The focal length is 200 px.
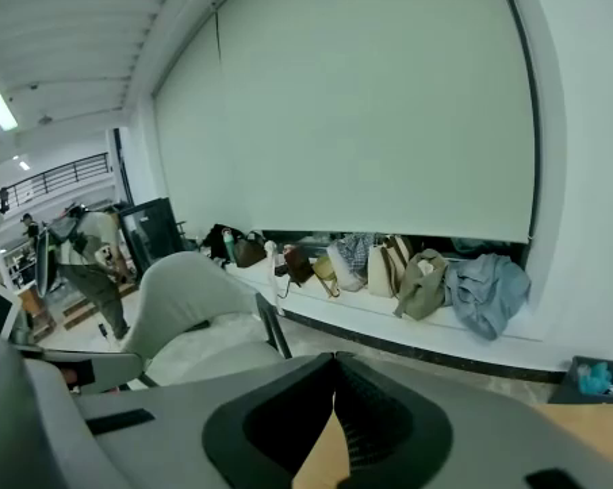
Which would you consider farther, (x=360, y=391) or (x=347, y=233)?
(x=347, y=233)

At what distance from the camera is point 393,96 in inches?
27.72

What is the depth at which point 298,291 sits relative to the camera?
4.042 feet

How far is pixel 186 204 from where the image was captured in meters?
2.36

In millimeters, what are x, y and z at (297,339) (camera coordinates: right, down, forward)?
(-72, 620, 1269)

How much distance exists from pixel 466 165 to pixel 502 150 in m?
0.15

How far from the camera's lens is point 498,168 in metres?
0.55

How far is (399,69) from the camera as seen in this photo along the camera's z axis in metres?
0.64

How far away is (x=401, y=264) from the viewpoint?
0.87 metres

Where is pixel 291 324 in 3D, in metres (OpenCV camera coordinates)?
(-0.115, 0.574, 1.417)

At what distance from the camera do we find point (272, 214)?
1438mm

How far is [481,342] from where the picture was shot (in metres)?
0.62

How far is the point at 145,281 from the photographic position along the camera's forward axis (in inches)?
25.68

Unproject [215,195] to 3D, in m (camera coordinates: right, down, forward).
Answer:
(-0.841, -0.454, 1.838)

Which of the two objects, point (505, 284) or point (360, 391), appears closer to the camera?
point (360, 391)

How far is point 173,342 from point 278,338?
4.705ft

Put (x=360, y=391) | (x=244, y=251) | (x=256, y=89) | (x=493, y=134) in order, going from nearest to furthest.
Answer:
(x=360, y=391)
(x=493, y=134)
(x=256, y=89)
(x=244, y=251)

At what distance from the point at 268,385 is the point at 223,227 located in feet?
6.11

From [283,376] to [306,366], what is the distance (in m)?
0.01

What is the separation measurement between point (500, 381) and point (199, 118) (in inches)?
109.52

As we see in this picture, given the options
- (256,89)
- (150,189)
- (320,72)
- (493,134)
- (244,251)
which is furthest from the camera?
(150,189)

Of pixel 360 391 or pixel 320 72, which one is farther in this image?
pixel 320 72

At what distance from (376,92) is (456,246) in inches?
35.99
